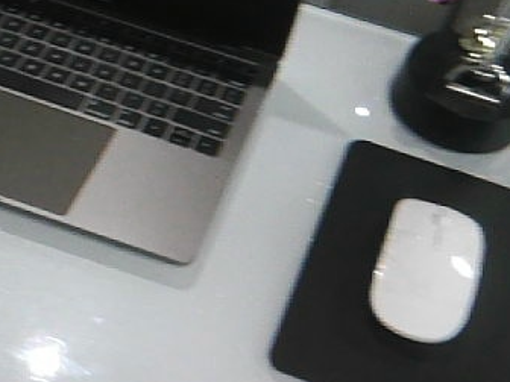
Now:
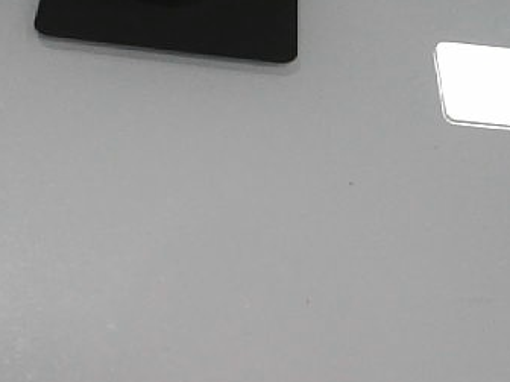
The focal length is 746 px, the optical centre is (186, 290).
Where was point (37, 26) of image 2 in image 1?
[272, 358]
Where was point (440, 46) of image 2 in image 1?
out of view
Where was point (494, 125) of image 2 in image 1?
out of view
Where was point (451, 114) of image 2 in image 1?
out of view
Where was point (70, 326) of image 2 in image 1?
out of view
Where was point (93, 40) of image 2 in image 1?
out of view
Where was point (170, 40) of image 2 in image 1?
out of view
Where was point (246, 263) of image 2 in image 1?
out of view
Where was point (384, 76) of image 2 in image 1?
out of view
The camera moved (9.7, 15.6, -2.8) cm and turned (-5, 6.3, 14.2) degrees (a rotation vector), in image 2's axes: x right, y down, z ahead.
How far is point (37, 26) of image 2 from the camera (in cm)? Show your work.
Match in image 1: (272, 358)
Lens distortion: small
Corrected for the turn = (272, 358) rotated by (5, -6.3, -14.2) degrees = (196, 280)
Disparity in y = 280 - 26 = 254 px
Pixels from centre = 280 - 290 = -10 px
Depth = (focal length × move down - pixels from centre × move ahead) / disparity = (746 × 15.6 - (-10) × (-2.8)) / 254 = (11637.6 - 28) / 254 = 11609.6 / 254 = 45.7 cm
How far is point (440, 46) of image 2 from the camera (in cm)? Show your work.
Match in image 1: out of view, so can't triangulate
Estimated depth ≈ 48.5 cm
